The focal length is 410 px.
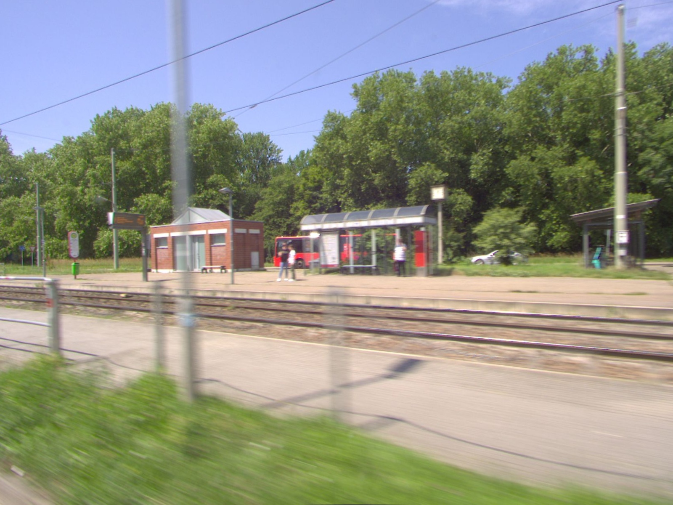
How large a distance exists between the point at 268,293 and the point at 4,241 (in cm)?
8788

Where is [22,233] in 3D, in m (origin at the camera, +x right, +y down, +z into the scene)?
(-49.42, -2.85, 67.34)

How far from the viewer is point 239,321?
9.23 metres

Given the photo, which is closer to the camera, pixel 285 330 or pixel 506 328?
pixel 506 328

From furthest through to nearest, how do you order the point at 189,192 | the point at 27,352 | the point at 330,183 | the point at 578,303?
the point at 330,183
the point at 578,303
the point at 27,352
the point at 189,192

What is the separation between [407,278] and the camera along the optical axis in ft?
58.9

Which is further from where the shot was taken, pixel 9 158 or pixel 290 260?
pixel 9 158

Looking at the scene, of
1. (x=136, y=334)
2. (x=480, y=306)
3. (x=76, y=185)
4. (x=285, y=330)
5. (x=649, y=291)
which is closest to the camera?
(x=136, y=334)

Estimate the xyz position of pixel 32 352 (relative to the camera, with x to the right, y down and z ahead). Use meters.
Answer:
(-3.93, 1.24, 5.50)

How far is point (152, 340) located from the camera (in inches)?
237

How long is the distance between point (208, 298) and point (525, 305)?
10113 millimetres

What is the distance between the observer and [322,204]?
52175 mm

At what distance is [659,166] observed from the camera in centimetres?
2538

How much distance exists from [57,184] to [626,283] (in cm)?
7547

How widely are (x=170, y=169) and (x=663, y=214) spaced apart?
62.6m

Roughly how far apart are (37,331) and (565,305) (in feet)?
33.4

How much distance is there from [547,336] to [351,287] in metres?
8.78

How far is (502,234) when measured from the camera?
71.2 feet

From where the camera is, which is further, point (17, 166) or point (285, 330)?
point (17, 166)

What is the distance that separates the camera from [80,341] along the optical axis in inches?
241

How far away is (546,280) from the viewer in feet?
50.9

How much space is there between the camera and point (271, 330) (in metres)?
8.28

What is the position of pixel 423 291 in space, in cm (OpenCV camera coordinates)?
(273, 116, 1276)
